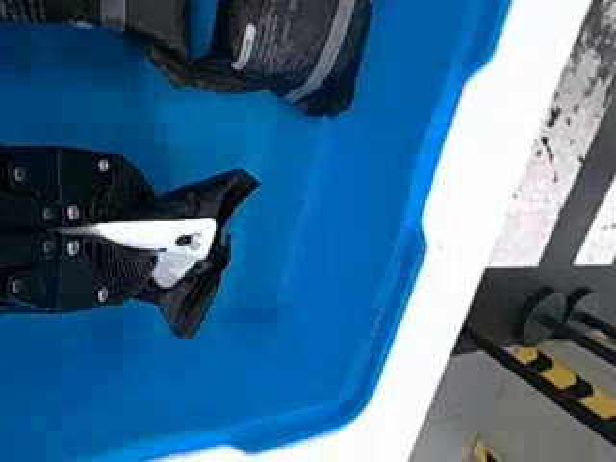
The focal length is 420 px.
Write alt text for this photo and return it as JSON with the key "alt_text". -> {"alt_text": "Wrist camera view of a black gripper over a blue container holding dark plastic packages, with yellow and black striped markings on the right"}
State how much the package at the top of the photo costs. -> I can't tell its price from the photo.
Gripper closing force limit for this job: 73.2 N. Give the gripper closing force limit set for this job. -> 73.2 N
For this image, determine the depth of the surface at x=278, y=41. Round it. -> about 7 inches
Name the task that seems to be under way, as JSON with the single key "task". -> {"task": "picking up dark plastic packages from a blue bin with a gripper"}
